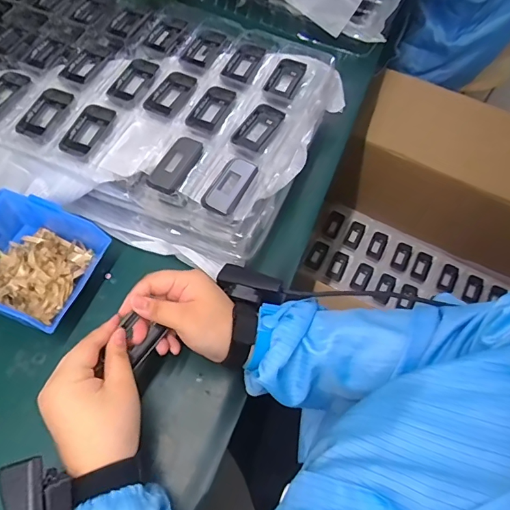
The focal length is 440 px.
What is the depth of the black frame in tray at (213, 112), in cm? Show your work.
Edge pixels: (227, 89), (198, 128)
Real size ≈ 5.9 cm
Apparent size = sqrt((227 - 198)^2 + (128 - 89)^2) = 49 px
Distance from the camera = focal length * real size / apparent size = 440 * 5.9 / 49 = 53.0 cm
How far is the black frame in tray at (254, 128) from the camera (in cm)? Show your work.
Edge pixels: (273, 107), (243, 147)
Real size ≈ 5.8 cm
Apparent size = sqrt((273 - 243)^2 + (147 - 107)^2) = 50 px
Distance from the camera = focal length * real size / apparent size = 440 * 5.8 / 50 = 51.0 cm
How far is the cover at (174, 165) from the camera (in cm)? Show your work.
Edge pixels: (195, 140), (157, 190)
Real size ≈ 6.9 cm
Apparent size = sqrt((195 - 157)^2 + (190 - 140)^2) = 63 px
Distance from the camera = focal length * real size / apparent size = 440 * 6.9 / 63 = 48.2 cm
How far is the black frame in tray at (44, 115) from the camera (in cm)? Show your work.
Edge pixels: (61, 91), (24, 134)
Real size ≈ 6.7 cm
Apparent size = sqrt((61 - 24)^2 + (134 - 91)^2) = 57 px
Distance from the camera = focal length * real size / apparent size = 440 * 6.7 / 57 = 51.7 cm
